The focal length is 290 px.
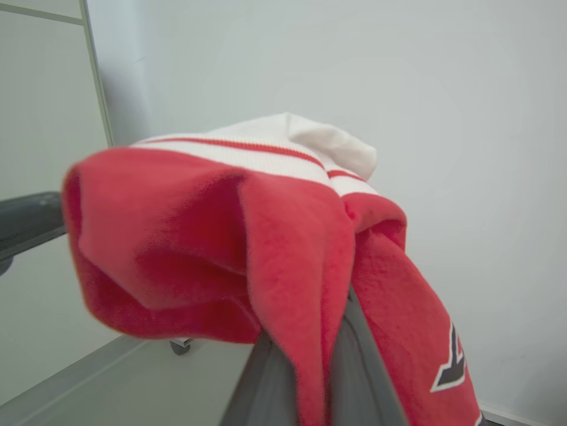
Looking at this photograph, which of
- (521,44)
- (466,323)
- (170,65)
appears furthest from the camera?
(170,65)

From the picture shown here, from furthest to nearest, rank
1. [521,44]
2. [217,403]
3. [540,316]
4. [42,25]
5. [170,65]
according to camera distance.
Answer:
[170,65]
[217,403]
[42,25]
[540,316]
[521,44]

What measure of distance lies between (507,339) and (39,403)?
3.569 ft

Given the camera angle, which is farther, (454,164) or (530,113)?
(454,164)

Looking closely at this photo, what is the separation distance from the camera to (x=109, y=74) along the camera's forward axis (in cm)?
97.6

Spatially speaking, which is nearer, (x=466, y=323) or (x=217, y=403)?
(x=466, y=323)

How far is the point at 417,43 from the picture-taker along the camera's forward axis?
457 millimetres

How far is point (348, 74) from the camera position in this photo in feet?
1.77

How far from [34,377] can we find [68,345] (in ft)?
0.33

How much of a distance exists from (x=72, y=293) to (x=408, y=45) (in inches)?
36.54

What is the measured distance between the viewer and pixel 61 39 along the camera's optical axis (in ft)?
2.15

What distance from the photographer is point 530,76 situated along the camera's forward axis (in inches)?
14.64

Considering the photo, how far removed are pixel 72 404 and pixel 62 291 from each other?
1.082 feet

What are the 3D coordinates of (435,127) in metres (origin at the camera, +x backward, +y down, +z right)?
(-0.466, -0.146, 0.255)

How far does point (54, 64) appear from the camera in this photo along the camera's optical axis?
720 mm

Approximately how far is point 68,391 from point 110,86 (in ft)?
2.92

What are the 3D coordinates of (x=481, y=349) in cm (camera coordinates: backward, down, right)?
(-49.3, 26.8, 38.6)

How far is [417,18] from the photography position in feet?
1.47

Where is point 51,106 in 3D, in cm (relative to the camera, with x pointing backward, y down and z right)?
(-72.0, -24.3, -53.3)

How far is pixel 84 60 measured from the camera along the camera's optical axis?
2.549 feet

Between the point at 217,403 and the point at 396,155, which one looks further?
the point at 217,403

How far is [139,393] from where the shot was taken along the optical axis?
803 millimetres

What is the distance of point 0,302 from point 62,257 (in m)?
0.15
